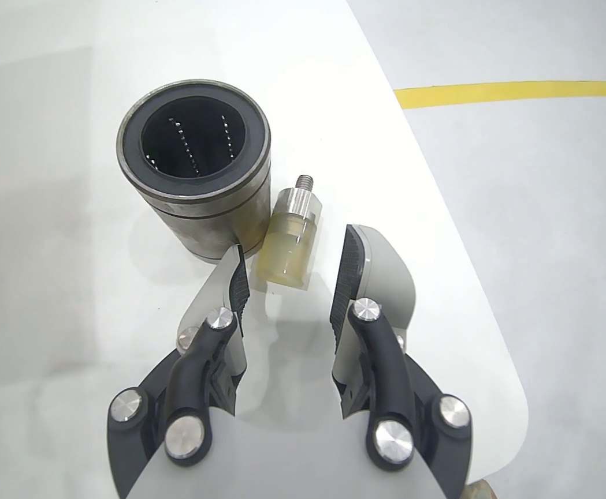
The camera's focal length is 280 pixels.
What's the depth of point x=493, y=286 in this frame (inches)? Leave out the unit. 34.0
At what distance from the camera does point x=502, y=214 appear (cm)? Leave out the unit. 95.1
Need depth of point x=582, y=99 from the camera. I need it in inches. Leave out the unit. 45.9
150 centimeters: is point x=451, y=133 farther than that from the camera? Nope.
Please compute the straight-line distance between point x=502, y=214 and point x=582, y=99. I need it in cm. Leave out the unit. 83.3
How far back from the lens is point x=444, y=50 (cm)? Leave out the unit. 119.6
